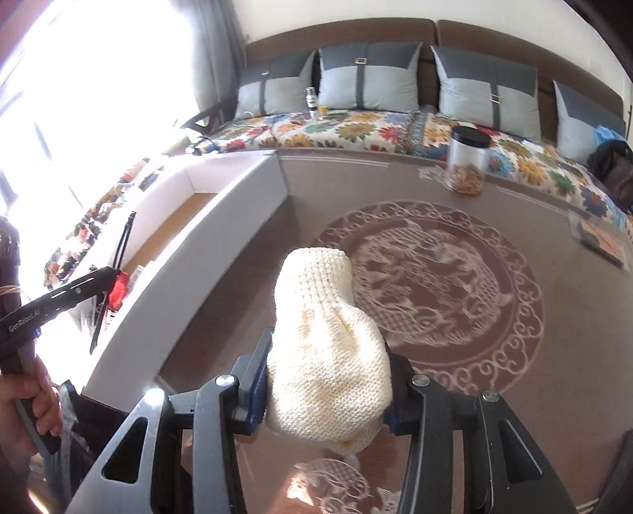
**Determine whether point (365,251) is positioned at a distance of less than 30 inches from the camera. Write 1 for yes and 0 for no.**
1

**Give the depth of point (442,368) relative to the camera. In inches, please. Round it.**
It's 8 inches away.

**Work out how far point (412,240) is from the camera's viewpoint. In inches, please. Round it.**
Roughly 13 inches.

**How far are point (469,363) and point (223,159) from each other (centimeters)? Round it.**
I get 55 centimeters.

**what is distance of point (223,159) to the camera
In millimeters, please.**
446 millimeters or so.

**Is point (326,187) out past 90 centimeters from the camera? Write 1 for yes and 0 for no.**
0

